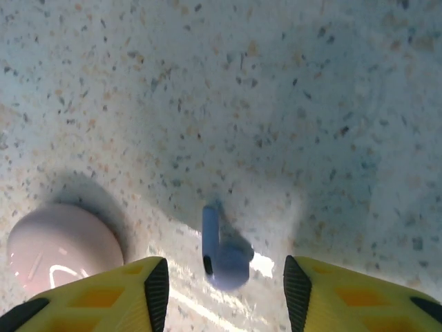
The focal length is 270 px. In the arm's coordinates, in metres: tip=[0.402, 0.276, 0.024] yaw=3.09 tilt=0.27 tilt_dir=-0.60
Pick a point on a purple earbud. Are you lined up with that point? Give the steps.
Purple earbud: pixel (221, 249)
Going straight down, the gripper lands at: (227, 264)
Offset right in the image ≈ -0.003 m
Offset up in the image ≈ 0.002 m
Image right, in the arm's axes = (cos(yaw), sin(yaw)) = (cos(3.09), sin(3.09)) = (-0.999, 0.052)
Image up, in the arm's axes = (-sin(yaw), cos(yaw)) = (-0.052, -0.999)
Move = offset right × image right + offset up × image up = -0.003 × (-0.999, 0.052) + 0.002 × (-0.052, -0.999) = (0.003, -0.002) m
New position = tip + move = (0.402, 0.276) + (0.003, -0.002) = (0.405, 0.274) m
Distance to move = √(0.003² + (-0.002)²) = 0.004 m
Lined up (within 0.02 m)? 0.004 < 0.02, so yes
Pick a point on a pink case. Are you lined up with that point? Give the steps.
Pink case: pixel (61, 246)
Going straight down, the gripper lands at: (227, 264)
Offset right in the image ≈ -0.062 m
Offset up in the image ≈ 0.004 m
Image right, in the arm's axes = (cos(yaw), sin(yaw)) = (cos(3.09), sin(3.09)) = (-0.999, 0.052)
Image up, in the arm's axes = (-sin(yaw), cos(yaw)) = (-0.052, -0.999)
Move = offset right × image right + offset up × image up = -0.062 × (-0.999, 0.052) + 0.004 × (-0.052, -0.999) = (0.062, -0.007) m
New position = tip + move = (0.402, 0.276) + (0.062, -0.007) = (0.464, 0.269) m
Distance to move = √(0.062² + (-0.007)²) = 0.062 m
Lined up (within 0.02 m)? 0.062 ≥ 0.02, so no
